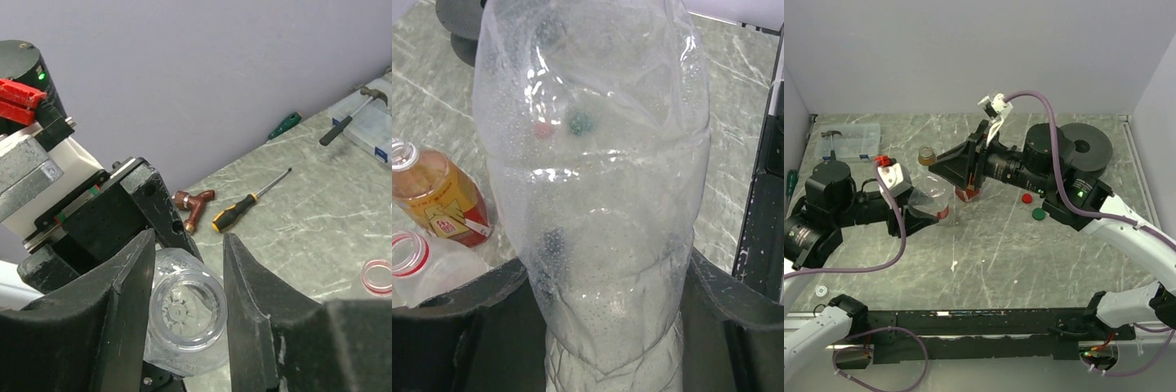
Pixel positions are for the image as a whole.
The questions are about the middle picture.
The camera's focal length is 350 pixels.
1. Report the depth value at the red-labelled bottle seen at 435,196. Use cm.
~38.3 cm
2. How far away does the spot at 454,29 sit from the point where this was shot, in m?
~0.599 m
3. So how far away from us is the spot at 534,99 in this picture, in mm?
~78 mm
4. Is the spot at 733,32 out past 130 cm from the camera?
No
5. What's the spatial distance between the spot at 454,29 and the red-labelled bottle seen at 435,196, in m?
~0.350 m
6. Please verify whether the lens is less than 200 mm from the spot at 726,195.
No
